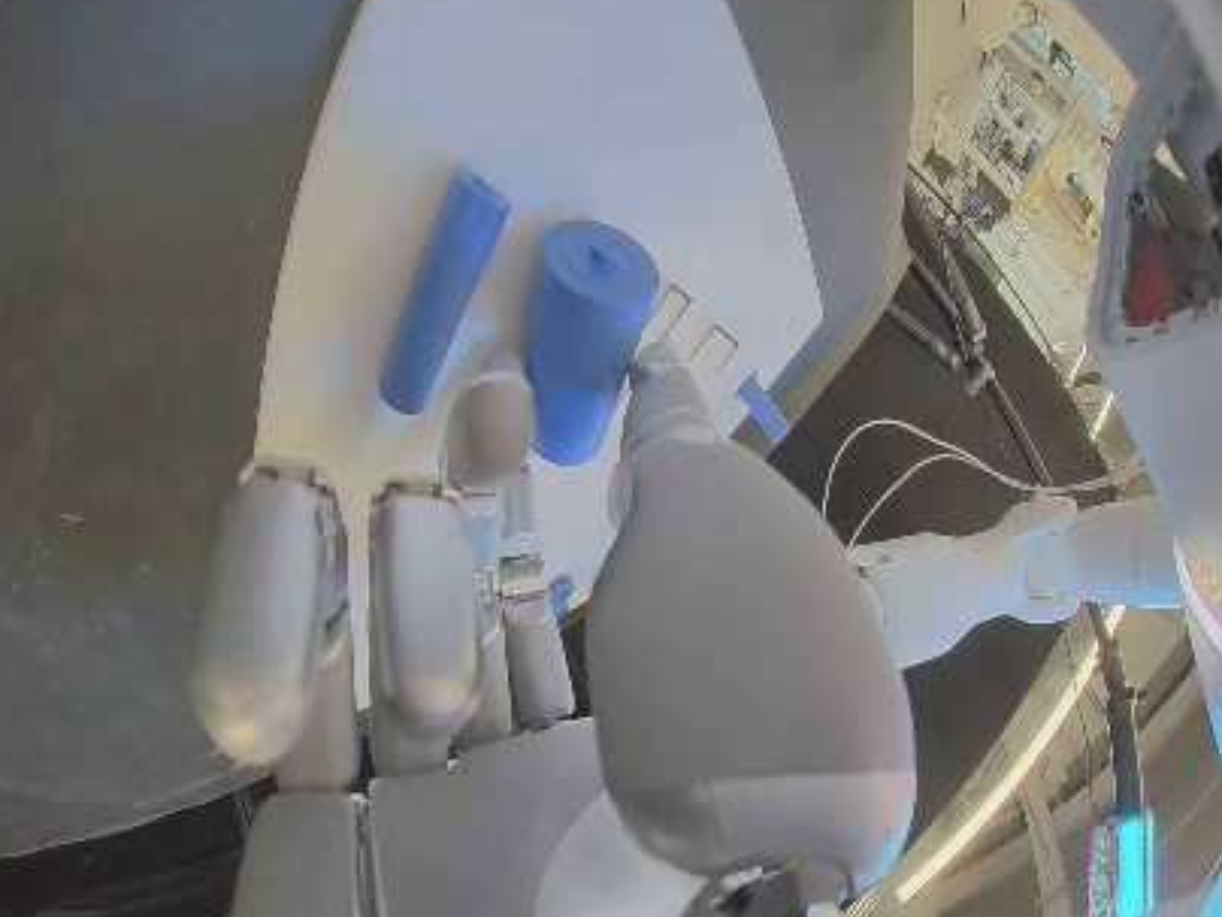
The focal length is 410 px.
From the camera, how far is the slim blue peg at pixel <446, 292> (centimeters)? about 8.3cm
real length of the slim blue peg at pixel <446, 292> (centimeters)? about 4.9cm
